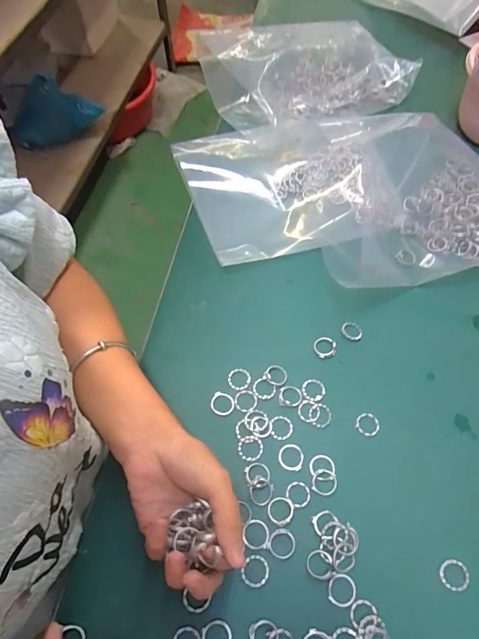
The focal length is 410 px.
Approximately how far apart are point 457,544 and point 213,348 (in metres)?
0.275

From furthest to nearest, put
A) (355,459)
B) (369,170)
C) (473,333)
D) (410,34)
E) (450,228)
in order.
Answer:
1. (410,34)
2. (369,170)
3. (450,228)
4. (473,333)
5. (355,459)

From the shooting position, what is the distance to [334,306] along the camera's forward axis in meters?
0.440

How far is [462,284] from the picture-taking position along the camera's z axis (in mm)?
453

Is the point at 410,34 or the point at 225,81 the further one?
the point at 410,34

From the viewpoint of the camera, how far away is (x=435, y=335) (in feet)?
1.393

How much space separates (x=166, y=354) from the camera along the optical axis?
408mm

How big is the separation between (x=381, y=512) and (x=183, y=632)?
183 mm

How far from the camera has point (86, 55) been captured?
5.265 feet

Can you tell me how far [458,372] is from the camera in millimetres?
405

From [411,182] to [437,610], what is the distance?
459 mm

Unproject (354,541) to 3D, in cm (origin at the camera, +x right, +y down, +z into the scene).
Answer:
(9.4, 18.1, 32.0)

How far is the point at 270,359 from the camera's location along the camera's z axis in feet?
1.337

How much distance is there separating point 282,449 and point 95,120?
1.335m

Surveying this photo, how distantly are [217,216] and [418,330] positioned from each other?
26.7 centimetres

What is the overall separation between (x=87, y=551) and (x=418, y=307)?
0.395m

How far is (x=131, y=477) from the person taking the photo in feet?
0.958

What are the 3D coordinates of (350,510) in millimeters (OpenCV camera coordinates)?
(95, 164, 337)

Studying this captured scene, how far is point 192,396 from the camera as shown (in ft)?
1.262

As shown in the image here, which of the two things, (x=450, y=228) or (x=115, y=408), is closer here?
(x=115, y=408)

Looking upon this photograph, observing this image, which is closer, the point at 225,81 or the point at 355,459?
the point at 355,459

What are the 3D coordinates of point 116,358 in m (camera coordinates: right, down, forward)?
(-0.102, 0.033, 0.337)

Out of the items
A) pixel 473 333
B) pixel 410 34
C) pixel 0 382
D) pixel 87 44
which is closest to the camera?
pixel 0 382
